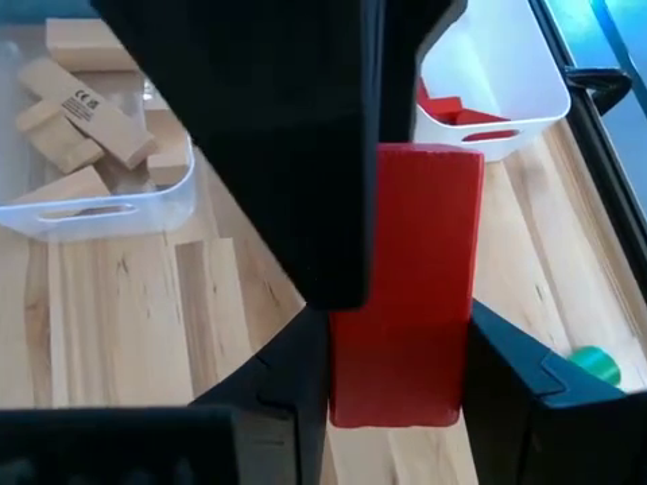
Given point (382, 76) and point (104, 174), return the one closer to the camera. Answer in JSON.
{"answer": "point (382, 76)"}

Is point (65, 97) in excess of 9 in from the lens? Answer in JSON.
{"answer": true}

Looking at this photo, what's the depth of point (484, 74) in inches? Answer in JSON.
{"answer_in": 17.7}

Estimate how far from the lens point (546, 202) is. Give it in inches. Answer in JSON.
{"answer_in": 16.4}

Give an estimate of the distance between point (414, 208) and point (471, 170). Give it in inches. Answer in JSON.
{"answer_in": 0.5}

